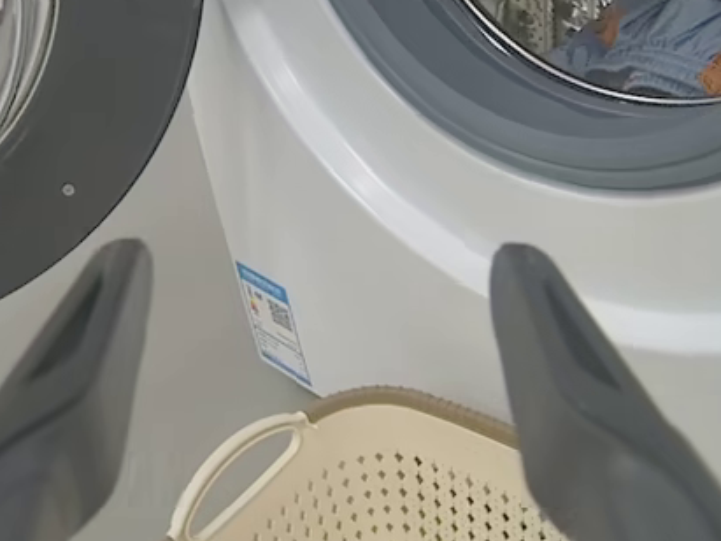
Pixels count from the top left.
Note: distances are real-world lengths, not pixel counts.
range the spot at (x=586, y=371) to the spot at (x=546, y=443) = 0.3 inches
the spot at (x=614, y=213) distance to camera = 17.2 inches
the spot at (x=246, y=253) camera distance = 27.2 inches
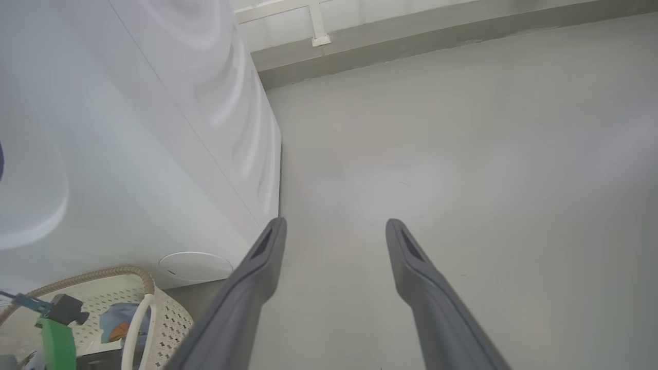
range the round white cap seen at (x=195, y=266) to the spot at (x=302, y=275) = 7.0 inches
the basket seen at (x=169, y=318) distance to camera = 14.1 inches
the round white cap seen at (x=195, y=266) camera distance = 16.2 inches
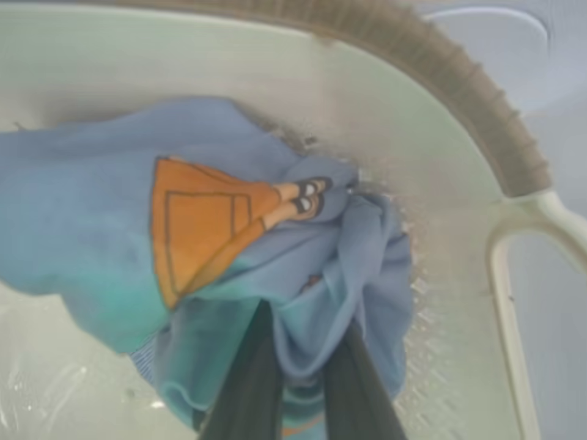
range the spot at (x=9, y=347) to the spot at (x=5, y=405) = 1.2 inches
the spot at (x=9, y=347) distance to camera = 6.3 inches
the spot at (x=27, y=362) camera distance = 6.3 inches
